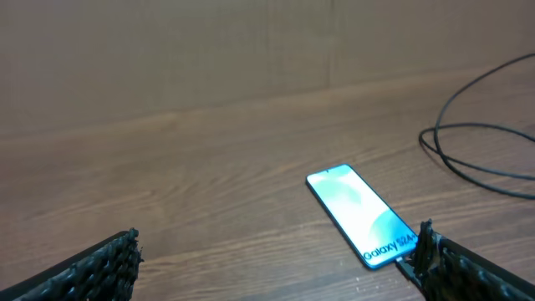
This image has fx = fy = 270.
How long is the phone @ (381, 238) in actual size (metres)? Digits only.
0.153

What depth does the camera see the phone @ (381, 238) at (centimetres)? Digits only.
31.5

